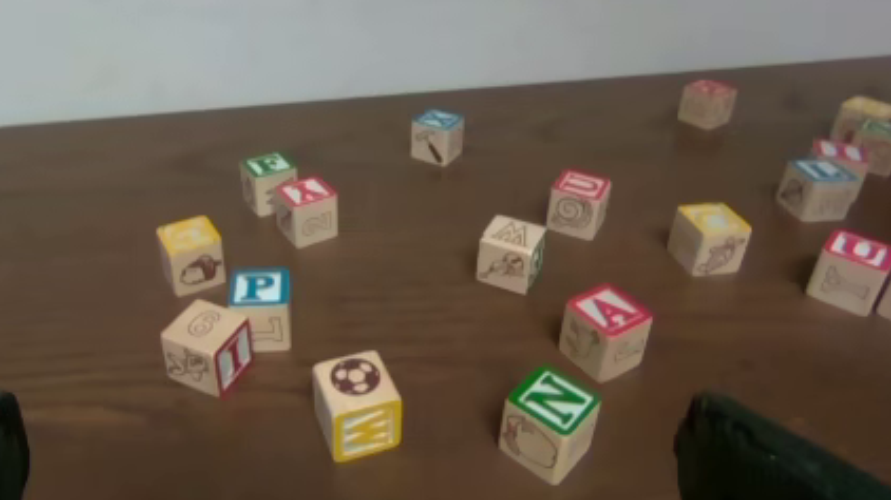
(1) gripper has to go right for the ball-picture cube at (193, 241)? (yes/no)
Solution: No.
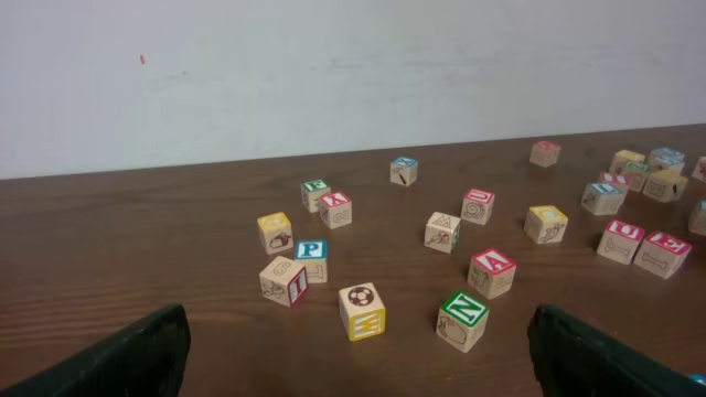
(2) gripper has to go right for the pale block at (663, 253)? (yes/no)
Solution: Yes.
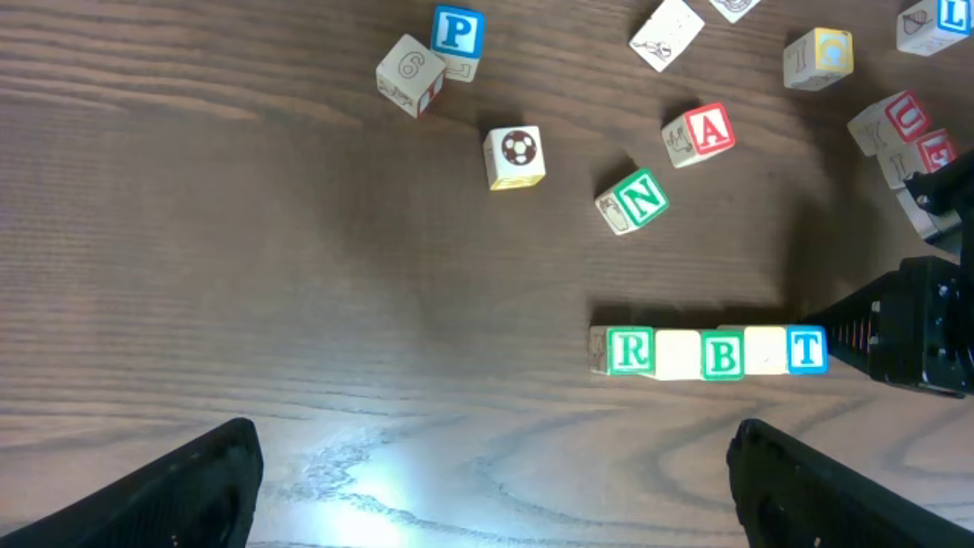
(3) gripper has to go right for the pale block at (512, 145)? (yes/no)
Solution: Yes.
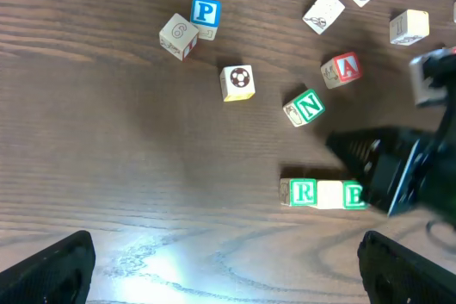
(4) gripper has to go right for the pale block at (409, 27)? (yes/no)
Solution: Yes.
